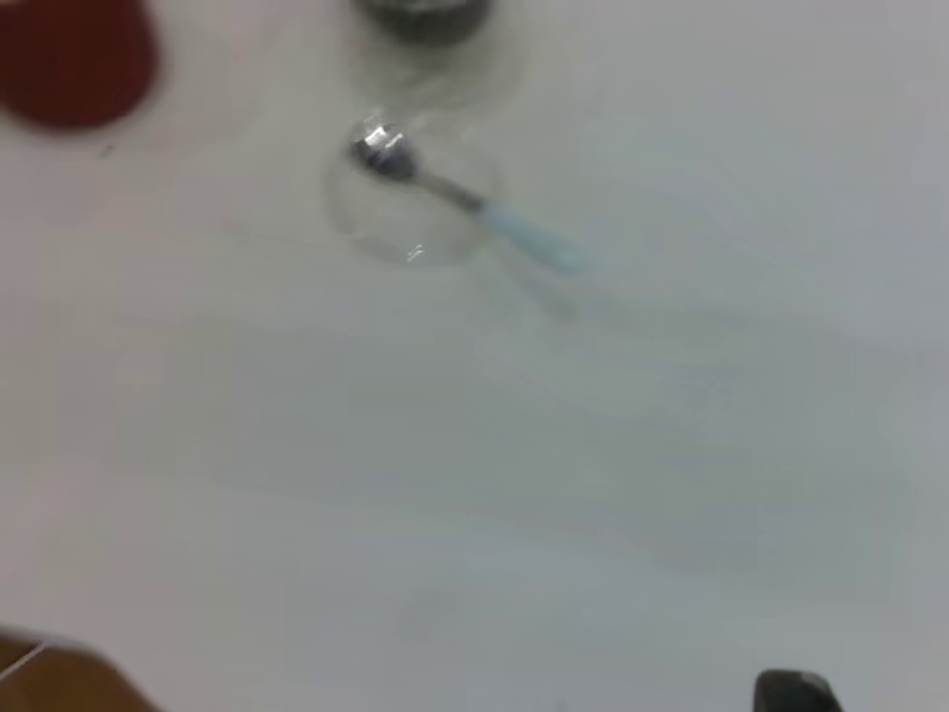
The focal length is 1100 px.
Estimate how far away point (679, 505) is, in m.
0.499
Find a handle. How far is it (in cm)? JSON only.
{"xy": [539, 244], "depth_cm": 54.9}
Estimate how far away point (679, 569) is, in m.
0.486
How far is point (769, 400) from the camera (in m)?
0.526
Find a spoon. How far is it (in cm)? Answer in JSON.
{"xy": [382, 146], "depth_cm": 56.1}
